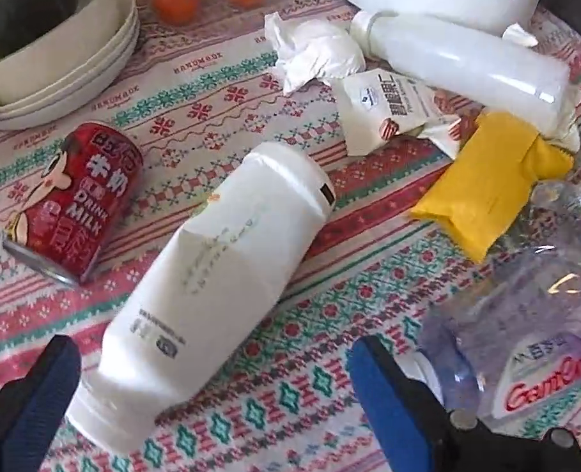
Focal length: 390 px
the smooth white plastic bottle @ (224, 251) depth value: 17 cm
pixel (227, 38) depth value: 29 cm
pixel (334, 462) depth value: 16 cm
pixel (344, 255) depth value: 21 cm
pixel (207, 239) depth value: 17 cm
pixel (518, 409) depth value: 13 cm
